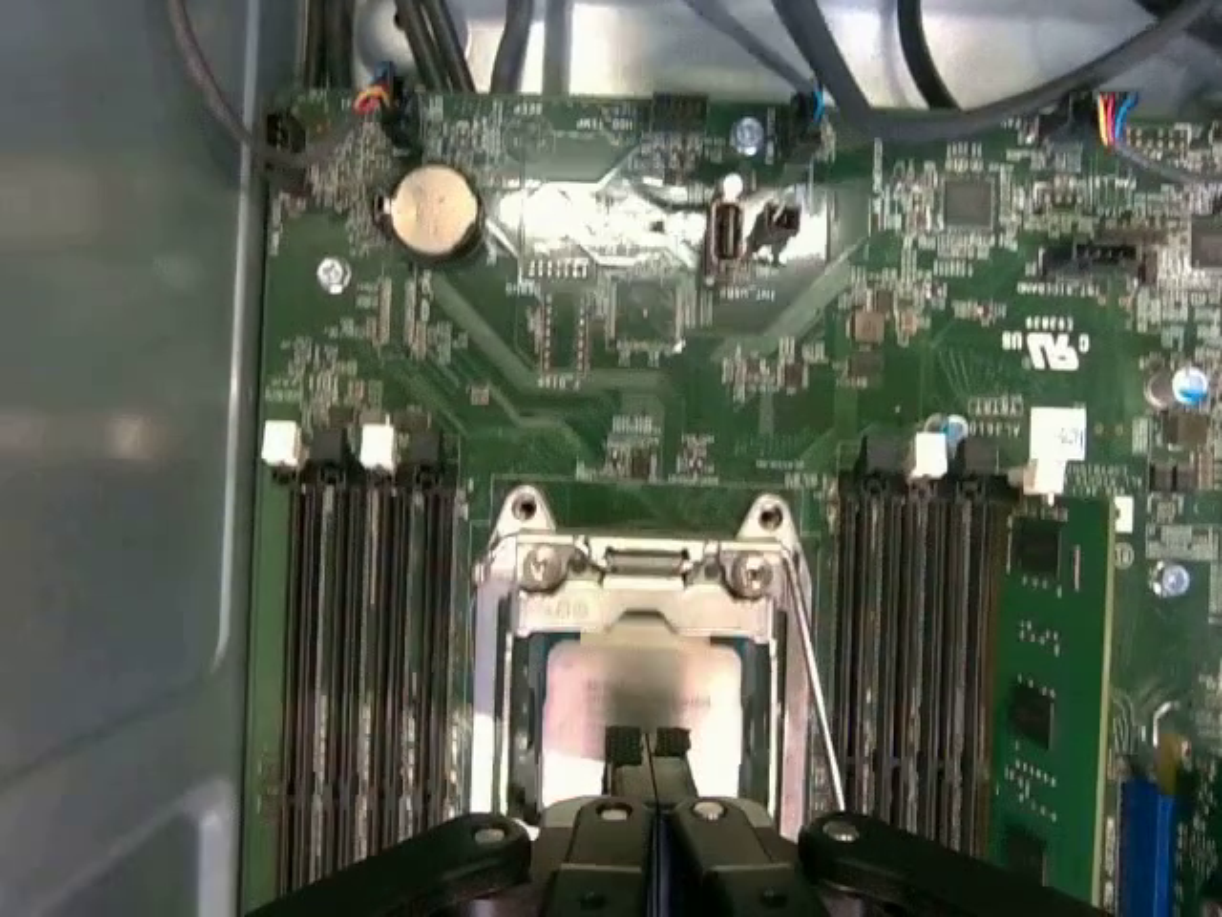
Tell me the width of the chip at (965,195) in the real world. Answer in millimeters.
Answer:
11 millimeters.
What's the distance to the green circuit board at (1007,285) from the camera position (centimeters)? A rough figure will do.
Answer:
17 centimeters.
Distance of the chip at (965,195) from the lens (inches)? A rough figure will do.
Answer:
7 inches.
